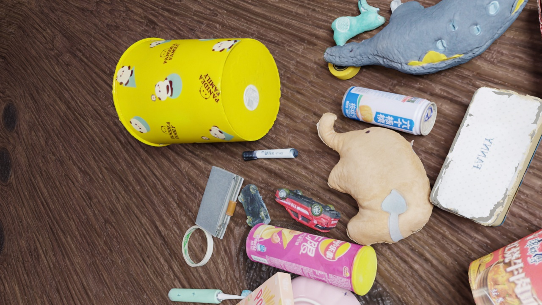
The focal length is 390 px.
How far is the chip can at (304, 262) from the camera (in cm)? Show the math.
Edges: (248, 233), (375, 274)
Actual span across the view ≈ 21.6 cm
Apparent span = √((375 - 248)² + (274 - 233)²) = 133 px
Distance = focal length · actual span / apparent span = 390 · 21.6 / 133 = 63.3 cm
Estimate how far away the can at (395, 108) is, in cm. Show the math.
Edges: (342, 101), (435, 120)
Actual span across the view ≈ 14.7 cm
Apparent span = √((435 - 342)² + (120 - 101)²) = 95 px
Distance = focal length · actual span / apparent span = 390 · 14.7 / 95 = 60.3 cm
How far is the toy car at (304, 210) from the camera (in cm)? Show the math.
Edges: (275, 194), (337, 222)
Actual span across the view ≈ 11.6 cm
Apparent span = √((337 - 275)² + (222 - 194)²) = 68 px
Distance = focal length · actual span / apparent span = 390 · 11.6 / 68 = 66.5 cm
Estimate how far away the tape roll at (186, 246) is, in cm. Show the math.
Edges: (197, 225), (197, 266)
Actual span across the view ≈ 8.9 cm
Apparent span = 266 - 225 = 41 px
Distance = focal length · actual span / apparent span = 390 · 8.9 / 41 = 84.7 cm
